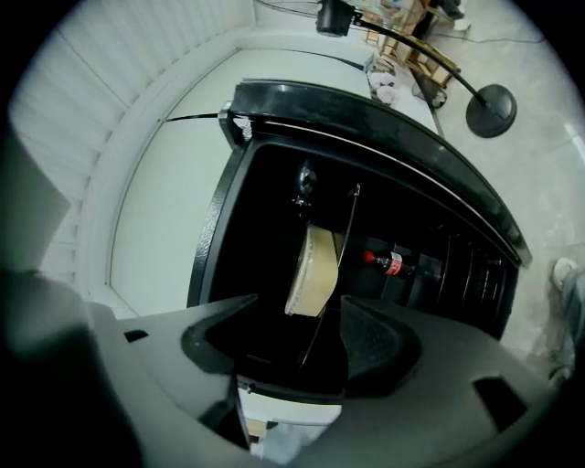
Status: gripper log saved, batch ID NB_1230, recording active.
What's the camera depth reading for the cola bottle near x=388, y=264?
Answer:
284 millimeters.
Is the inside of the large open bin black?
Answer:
Yes, it is black
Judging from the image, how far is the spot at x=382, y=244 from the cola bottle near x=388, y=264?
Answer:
136 millimeters.
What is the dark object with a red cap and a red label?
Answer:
A cola bottle
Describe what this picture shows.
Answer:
A wide-angle view from above a gripper shows an open black compartment holding a pale tan block-like object and a bottle with a red cap, with white panels and a pale floor around it.
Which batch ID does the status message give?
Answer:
NB_1230
